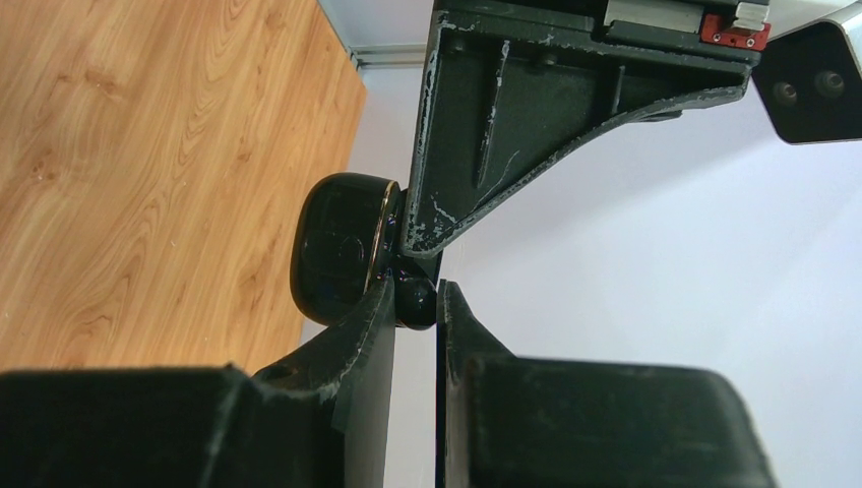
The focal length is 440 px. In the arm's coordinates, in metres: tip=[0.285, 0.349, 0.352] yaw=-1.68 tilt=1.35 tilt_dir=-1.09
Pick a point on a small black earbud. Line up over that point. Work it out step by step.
Small black earbud: at (414, 300)
Going straight down, the gripper lands at: (408, 294)
Gap right in the image ~ 0.002 m
Gap up in the image ~ -0.003 m
Image right, in the arm's axes = (cos(yaw), sin(yaw)) = (cos(-1.68), sin(-1.68)) = (-0.109, -0.994)
Image up, in the arm's axes = (-sin(yaw), cos(yaw)) = (0.994, -0.109)
Move = gap right * image right + gap up * image up = 0.002 * (-0.109, -0.994) + (-0.003) * (0.994, -0.109) = (-0.003, -0.002) m
New position = tip + move = (0.285, 0.349) + (-0.003, -0.002) = (0.282, 0.347) m
Length of the move = sqrt((-0.003)**2 + (-0.002)**2) = 0.004 m
Lined up already (within 0.02 m)? 0.004 < 0.02, so yes
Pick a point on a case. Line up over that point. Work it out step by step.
Case: at (341, 249)
Going straight down, the gripper lands at: (408, 294)
Gap right in the image ~ -0.009 m
Gap up in the image ~ 0.017 m
Image right, in the arm's axes = (cos(yaw), sin(yaw)) = (cos(-1.68), sin(-1.68)) = (-0.109, -0.994)
Image up, in the arm's axes = (-sin(yaw), cos(yaw)) = (0.994, -0.109)
Move = gap right * image right + gap up * image up = -0.009 * (-0.109, -0.994) + 0.017 * (0.994, -0.109) = (0.018, 0.007) m
New position = tip + move = (0.285, 0.349) + (0.018, 0.007) = (0.303, 0.356) m
Length of the move = sqrt(0.018**2 + 0.007**2) = 0.019 m
Lined up already (within 0.02 m)? 0.019 < 0.02, so yes
